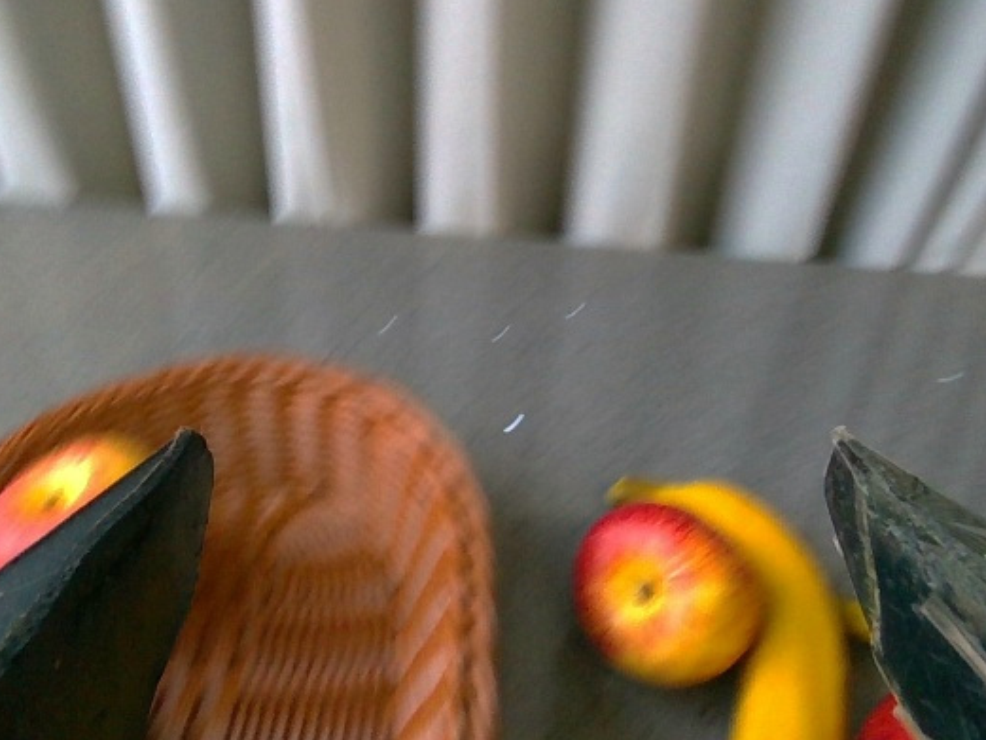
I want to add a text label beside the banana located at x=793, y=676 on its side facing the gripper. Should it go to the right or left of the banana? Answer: Left.
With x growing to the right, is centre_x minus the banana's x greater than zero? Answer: No.
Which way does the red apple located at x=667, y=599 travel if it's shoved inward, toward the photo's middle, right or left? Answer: Left.
